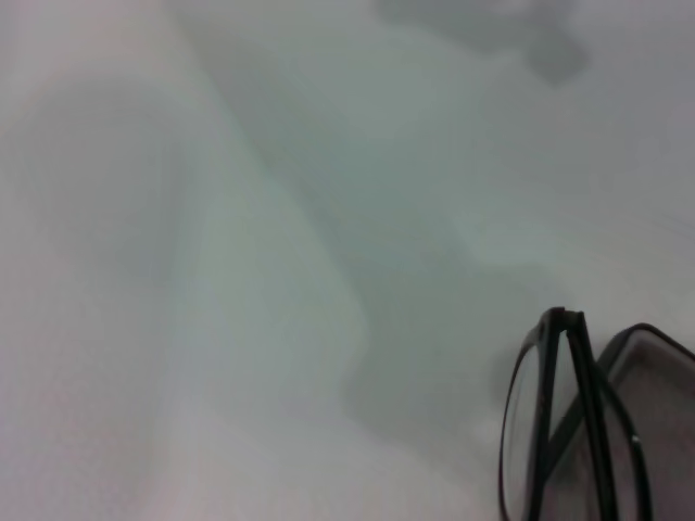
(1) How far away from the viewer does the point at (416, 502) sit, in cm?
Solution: approximately 24.4 cm
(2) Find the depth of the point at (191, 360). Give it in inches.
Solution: approximately 9.8 in
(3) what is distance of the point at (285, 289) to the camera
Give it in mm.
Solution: approximately 259 mm
